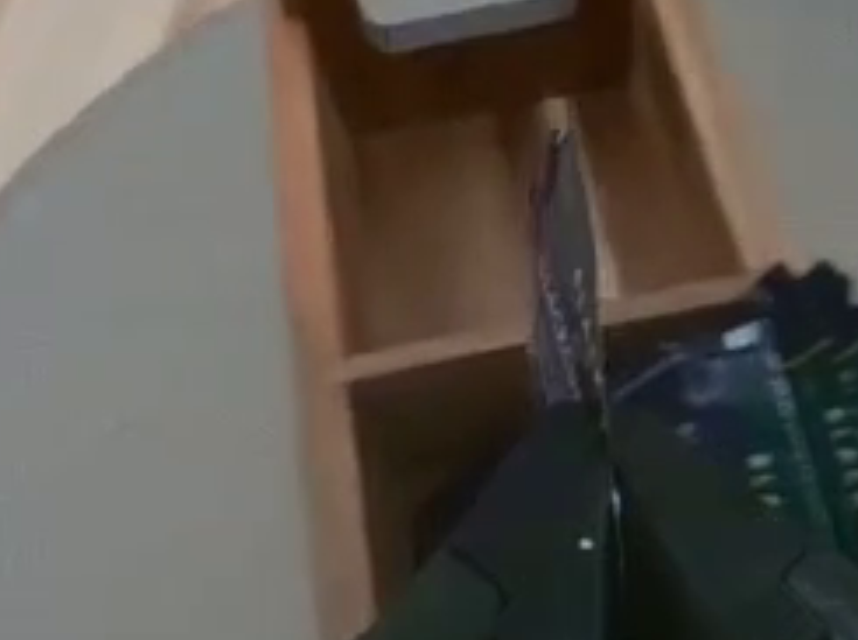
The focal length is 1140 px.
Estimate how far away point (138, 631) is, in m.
0.200
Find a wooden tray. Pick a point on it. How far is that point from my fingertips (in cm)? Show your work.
Where the fingertips would meet: at (598, 455), depth ≈ 10.9 cm
Wooden tray: at (421, 103), depth ≈ 23.5 cm
Forward = object depth - fingertip depth = 23.5 - 10.9 = 12.6 cm
Right of the fingertips ≈ -2.4 cm
Down from the fingertips ≈ -5.1 cm
Distance = sqrt(forward^2 + right^2 + down^2) = sqrt(12.6^2 + (-2.4)^2 + (-5.1)^2) = 13.8 cm
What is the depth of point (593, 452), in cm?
9.2
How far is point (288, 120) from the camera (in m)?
0.197
